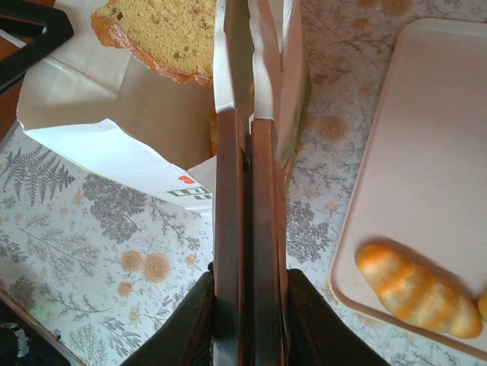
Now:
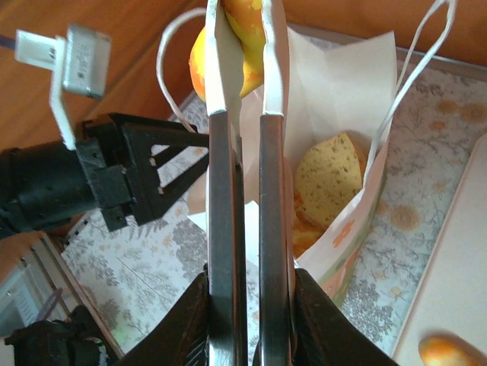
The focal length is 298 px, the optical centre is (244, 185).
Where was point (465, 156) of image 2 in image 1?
[388, 53]
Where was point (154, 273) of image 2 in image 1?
[69, 237]
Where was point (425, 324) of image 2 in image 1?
[360, 233]
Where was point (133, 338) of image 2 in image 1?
[57, 313]
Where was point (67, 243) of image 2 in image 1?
out of view
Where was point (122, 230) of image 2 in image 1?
[19, 196]
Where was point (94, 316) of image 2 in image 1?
[4, 299]
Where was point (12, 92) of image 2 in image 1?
out of view
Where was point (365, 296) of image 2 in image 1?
[301, 218]
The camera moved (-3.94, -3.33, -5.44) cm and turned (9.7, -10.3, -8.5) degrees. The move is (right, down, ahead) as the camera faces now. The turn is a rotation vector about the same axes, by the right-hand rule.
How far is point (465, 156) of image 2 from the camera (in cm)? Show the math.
Same point in image 1: (388, 53)
Lens distortion: small
Without the rotation = (388, 53) rotated by (-9.7, 10.3, 8.5) degrees = (467, 126)
Disparity in y = 126 - 156 = -30 px
Pixels from centre = 126 - 185 = -59 px
Depth = (focal length · move down - pixels from centre · move ahead) / disparity = (298 · (-3.33) - (-59) · (-5.44)) / (-30) = (-992.34 - 320.96) / (-30) = -1313.3 / (-30) = 43.8 cm
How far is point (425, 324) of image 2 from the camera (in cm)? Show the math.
Same point in image 1: (360, 233)
Lens distortion: small
Without the rotation = (360, 233) rotated by (-9.7, 10.3, 8.5) degrees = (421, 318)
Disparity in y = 318 - 324 = -6 px, too small to triangulate
Depth by eye ≈ 36.1 cm
